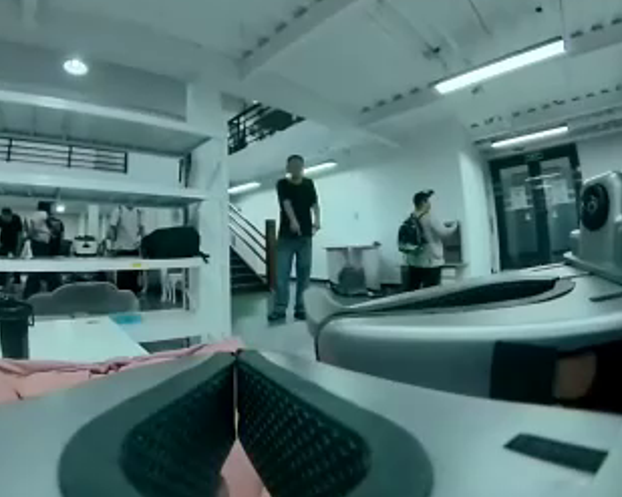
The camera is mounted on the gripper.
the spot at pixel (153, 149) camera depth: 207.2 cm
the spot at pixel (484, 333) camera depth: 8.3 cm
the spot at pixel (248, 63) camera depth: 253.9 cm
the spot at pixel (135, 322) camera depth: 174.9 cm
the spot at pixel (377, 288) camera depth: 516.9 cm
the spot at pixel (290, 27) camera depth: 213.5 cm
